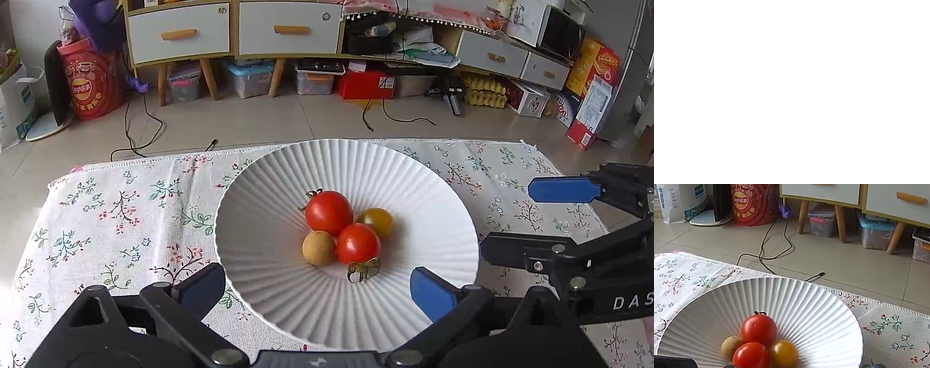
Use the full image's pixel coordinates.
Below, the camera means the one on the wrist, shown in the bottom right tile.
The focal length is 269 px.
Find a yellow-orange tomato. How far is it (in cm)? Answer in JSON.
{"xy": [784, 354], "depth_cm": 25.6}
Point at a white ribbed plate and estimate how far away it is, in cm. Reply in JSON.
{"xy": [835, 343], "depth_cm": 26.4}
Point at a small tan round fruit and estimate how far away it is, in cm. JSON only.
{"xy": [731, 347], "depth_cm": 26.4}
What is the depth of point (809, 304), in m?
0.310
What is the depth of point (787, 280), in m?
0.332
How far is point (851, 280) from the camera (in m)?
0.985
